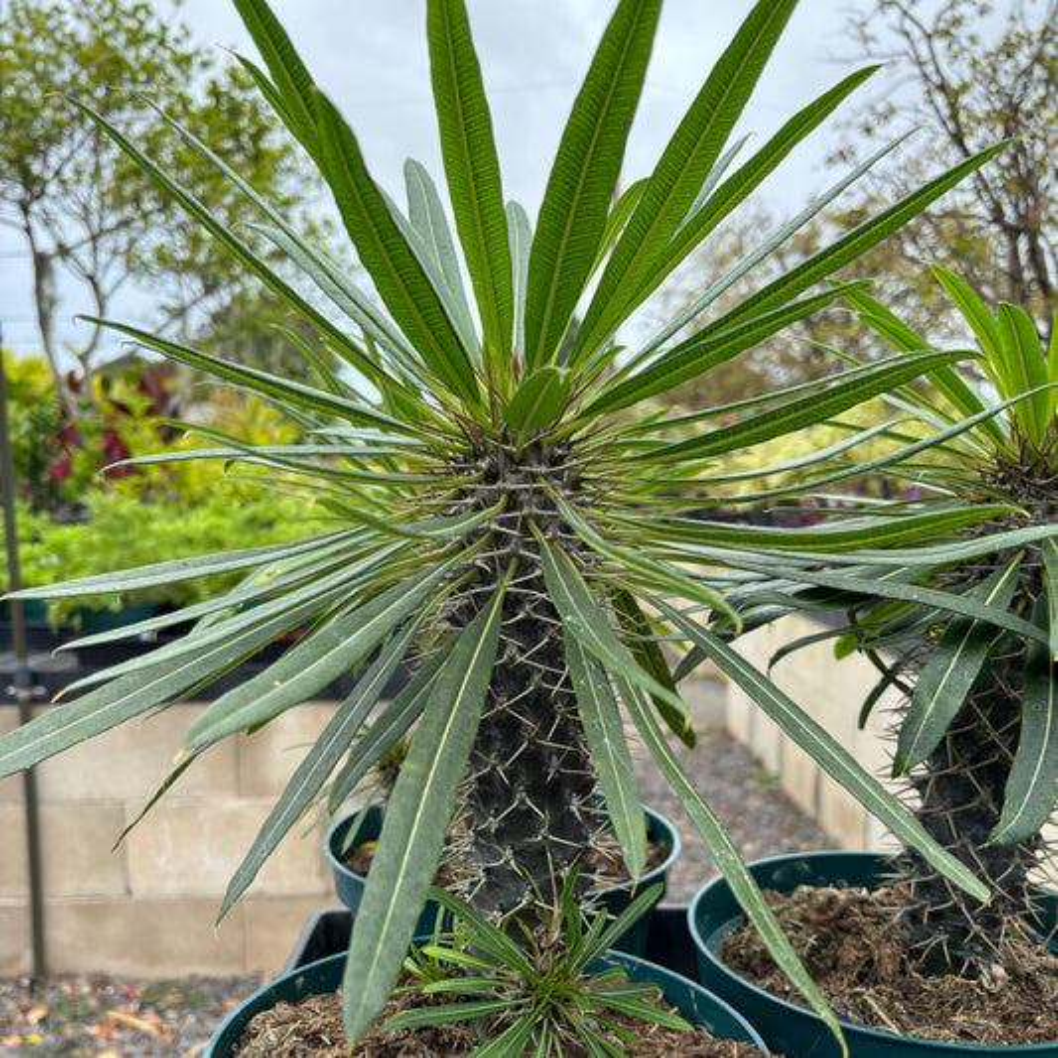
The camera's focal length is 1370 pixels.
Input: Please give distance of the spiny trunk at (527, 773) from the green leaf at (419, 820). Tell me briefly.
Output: That's roughly 157 millimeters.
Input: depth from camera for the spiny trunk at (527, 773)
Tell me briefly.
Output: The camera is 785 millimeters from the spiny trunk at (527, 773).
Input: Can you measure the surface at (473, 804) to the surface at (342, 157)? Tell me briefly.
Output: roughly 377 millimeters
